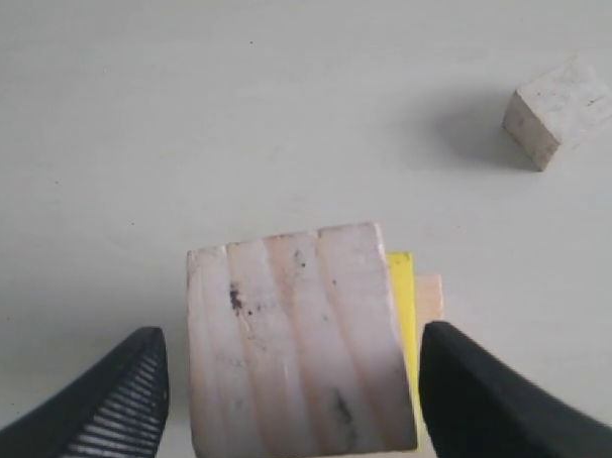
Prompt: If the arm reached for the image centre instead of the small pale cube at column 564, row 106, which way would it need to shift to reach the small pale cube at column 564, row 106, left or right?
Response: Right.

Prompt: If this photo were printed on thin paper and held up to a light, would the small pale cube at column 564, row 106 look to the left or right of the big pale block at column 299, row 365 when seen from the back?
Response: Left.

Prompt: If the screen darkens row by row starting at the top, which of the big pale block at column 299, row 365 or the small pale cube at column 564, row 106 goes dark first?
Response: The small pale cube.

